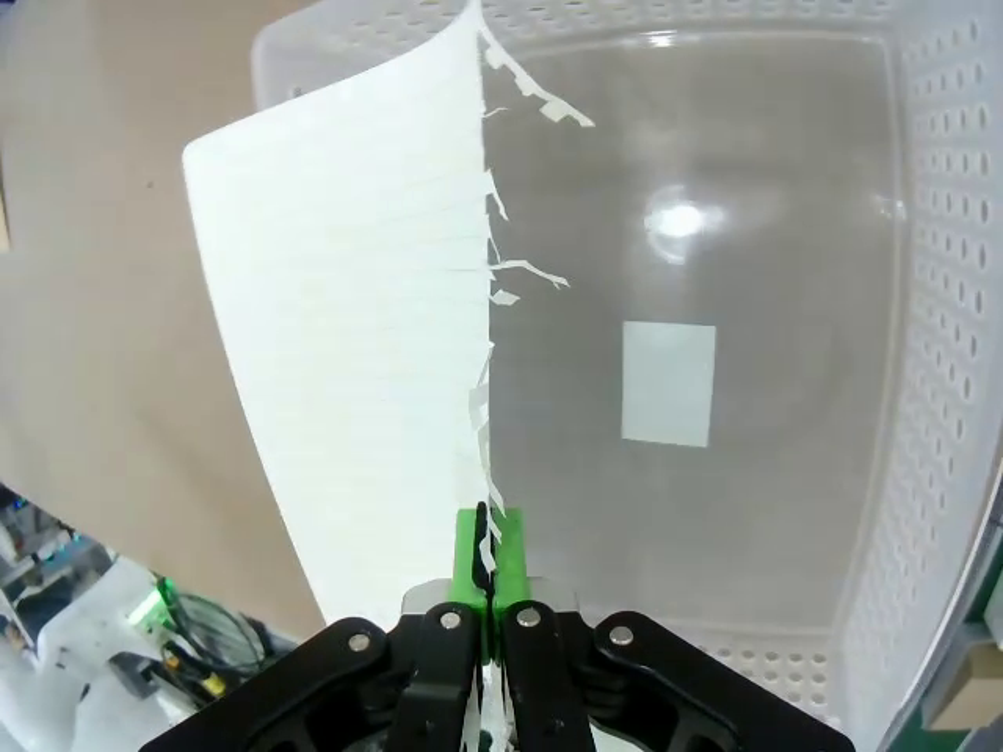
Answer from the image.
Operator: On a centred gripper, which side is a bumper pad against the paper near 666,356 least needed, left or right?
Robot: left
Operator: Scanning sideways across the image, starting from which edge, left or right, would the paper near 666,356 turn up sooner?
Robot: right
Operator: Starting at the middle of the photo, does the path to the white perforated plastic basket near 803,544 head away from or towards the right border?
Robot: towards
